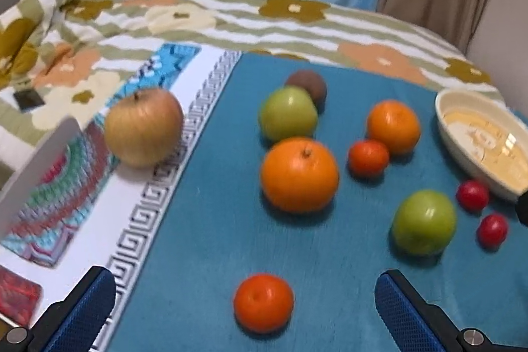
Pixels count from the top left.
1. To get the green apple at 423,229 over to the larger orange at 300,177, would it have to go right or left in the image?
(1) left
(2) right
1
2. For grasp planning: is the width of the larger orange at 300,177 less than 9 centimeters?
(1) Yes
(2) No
1
